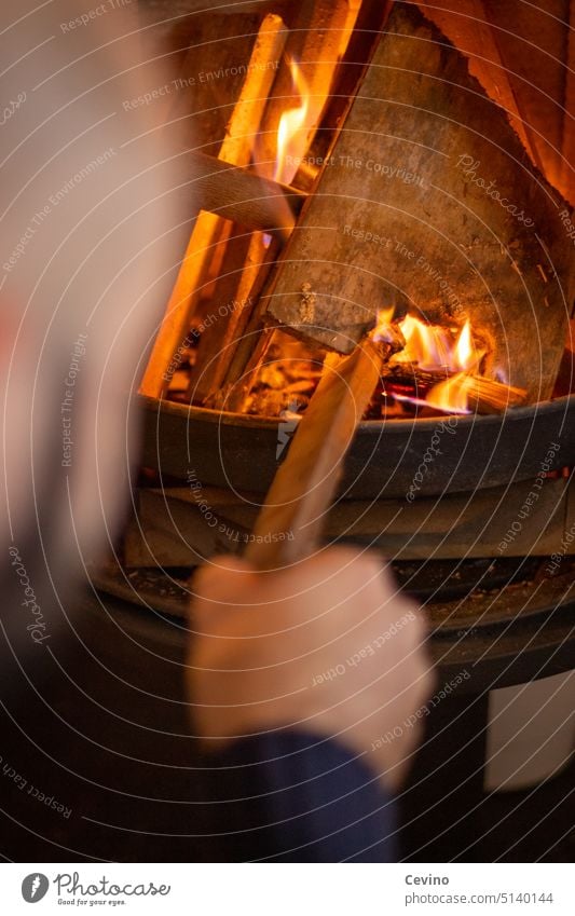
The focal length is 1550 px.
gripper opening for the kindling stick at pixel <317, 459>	0.03 m.
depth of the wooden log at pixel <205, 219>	0.94 m.
